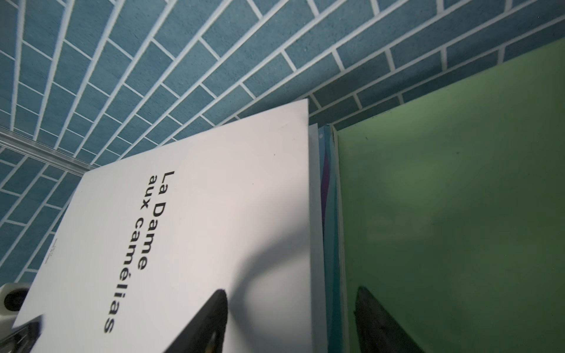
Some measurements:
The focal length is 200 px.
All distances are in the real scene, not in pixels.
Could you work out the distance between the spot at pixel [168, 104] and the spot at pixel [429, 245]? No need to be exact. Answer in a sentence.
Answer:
The distance separating the spot at pixel [168, 104] and the spot at pixel [429, 245] is roughly 47 cm.
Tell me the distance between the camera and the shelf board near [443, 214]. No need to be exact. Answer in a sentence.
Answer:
The estimated depth of the shelf board near [443, 214] from the camera is 11 cm.
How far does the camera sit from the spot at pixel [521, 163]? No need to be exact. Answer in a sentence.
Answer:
Along the camera's viewing axis, the spot at pixel [521, 163] is 10 cm out.
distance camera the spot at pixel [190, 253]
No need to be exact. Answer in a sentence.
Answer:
Looking through the camera, the spot at pixel [190, 253] is about 12 cm away.
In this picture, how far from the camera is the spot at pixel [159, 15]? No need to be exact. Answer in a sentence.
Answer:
The spot at pixel [159, 15] is at a depth of 27 cm.
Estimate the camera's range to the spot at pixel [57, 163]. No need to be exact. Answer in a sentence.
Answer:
The camera depth at the spot at pixel [57, 163] is 59 cm.
